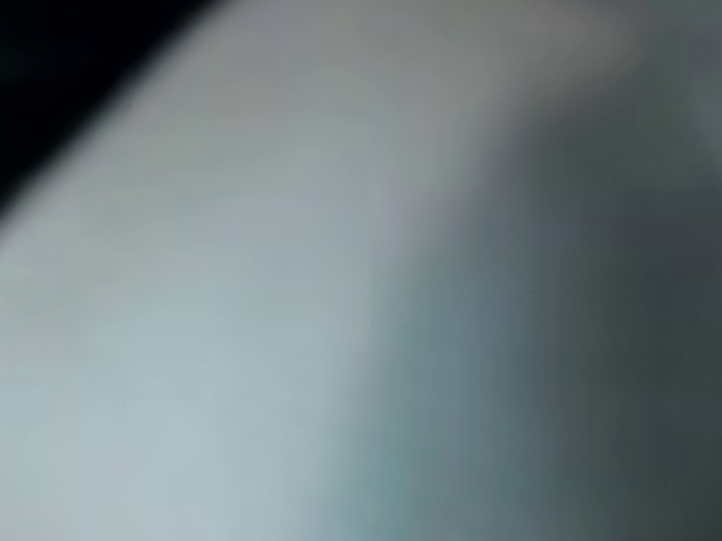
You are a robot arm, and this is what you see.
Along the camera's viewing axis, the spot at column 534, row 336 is 87 mm out.
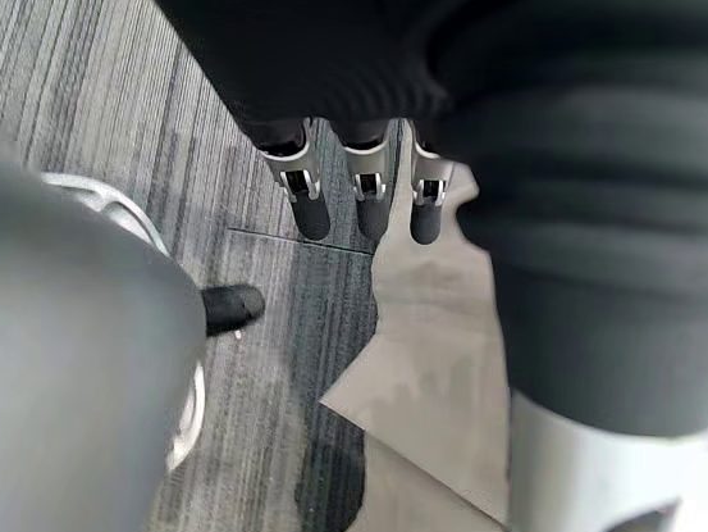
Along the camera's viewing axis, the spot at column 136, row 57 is 520 mm out.
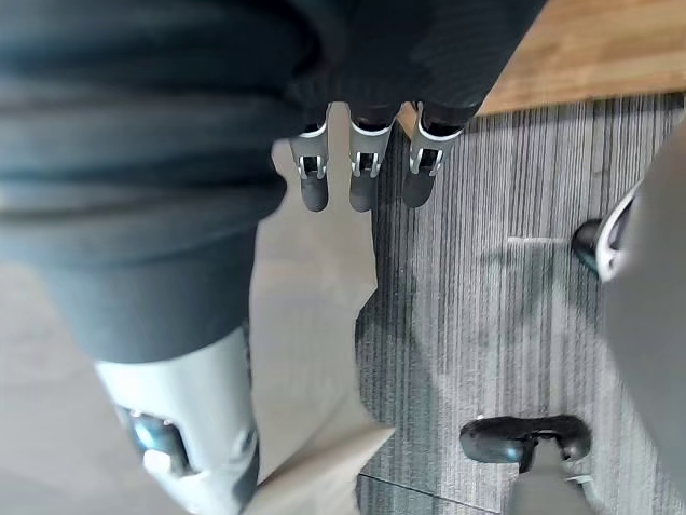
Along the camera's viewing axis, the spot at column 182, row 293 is 58 mm out.
